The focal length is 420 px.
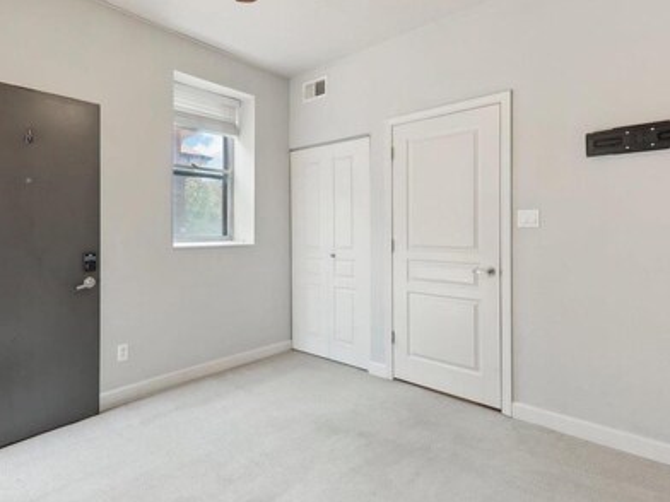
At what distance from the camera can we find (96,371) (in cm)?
270

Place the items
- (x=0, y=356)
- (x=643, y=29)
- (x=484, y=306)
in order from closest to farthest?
(x=0, y=356), (x=643, y=29), (x=484, y=306)

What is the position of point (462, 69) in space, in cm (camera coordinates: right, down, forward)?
(89, -135, 327)

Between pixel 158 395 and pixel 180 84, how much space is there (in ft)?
8.40

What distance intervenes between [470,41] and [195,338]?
3128 millimetres

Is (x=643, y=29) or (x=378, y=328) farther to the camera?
(x=378, y=328)

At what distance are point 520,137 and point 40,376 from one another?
11.3ft

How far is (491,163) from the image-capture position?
3186 millimetres

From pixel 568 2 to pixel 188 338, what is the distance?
3531mm

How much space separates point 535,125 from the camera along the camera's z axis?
3.02m

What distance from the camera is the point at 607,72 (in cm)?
276

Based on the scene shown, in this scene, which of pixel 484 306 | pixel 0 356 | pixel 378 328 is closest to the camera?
pixel 0 356

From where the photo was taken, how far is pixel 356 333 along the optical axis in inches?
158

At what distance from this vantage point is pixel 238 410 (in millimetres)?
2949

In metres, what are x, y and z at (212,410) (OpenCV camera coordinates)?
(-0.87, 1.11, 2.92)

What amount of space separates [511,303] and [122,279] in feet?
8.93

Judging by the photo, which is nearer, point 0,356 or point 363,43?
point 0,356

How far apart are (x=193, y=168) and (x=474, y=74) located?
2.38 metres

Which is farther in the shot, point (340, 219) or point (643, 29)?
point (340, 219)

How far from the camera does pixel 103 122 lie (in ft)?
8.83

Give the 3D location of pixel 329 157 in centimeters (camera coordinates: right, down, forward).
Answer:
(-10, -90, 408)

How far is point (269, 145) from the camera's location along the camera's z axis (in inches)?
163

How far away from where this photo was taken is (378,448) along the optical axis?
2.63 meters
